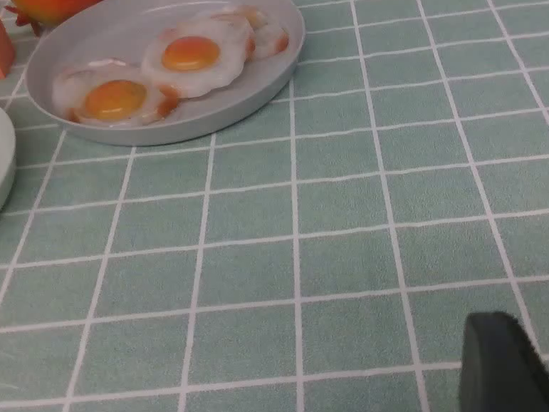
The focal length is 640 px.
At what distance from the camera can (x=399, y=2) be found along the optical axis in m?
0.470

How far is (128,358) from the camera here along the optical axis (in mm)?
283

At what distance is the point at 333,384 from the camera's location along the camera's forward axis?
25.8 cm

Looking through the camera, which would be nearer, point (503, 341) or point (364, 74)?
point (503, 341)

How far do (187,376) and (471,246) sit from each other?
0.458 feet

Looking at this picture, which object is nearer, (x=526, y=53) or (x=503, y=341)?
(x=503, y=341)

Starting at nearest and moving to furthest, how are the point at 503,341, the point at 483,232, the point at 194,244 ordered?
1. the point at 503,341
2. the point at 483,232
3. the point at 194,244

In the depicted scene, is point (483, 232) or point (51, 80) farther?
point (51, 80)

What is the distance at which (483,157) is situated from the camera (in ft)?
1.112

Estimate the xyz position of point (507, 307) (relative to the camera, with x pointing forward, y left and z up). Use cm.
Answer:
(27.0, -9.9, -4.3)

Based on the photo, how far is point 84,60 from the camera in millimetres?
464

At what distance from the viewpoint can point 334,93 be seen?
403mm

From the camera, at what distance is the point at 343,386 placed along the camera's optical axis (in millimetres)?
256

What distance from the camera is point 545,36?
1.346ft

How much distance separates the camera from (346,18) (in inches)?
18.33

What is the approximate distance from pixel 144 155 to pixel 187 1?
0.565 ft

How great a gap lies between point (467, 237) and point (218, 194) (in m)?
0.132

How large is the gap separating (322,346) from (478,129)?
0.532 feet

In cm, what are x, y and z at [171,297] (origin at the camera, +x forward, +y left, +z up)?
(30.4, 4.8, -4.3)

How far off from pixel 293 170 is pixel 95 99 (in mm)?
146

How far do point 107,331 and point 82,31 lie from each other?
0.272 metres

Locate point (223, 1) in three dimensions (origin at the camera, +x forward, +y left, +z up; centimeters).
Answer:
(49.2, 3.8, 15.5)

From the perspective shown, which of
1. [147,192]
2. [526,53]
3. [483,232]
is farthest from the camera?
[526,53]
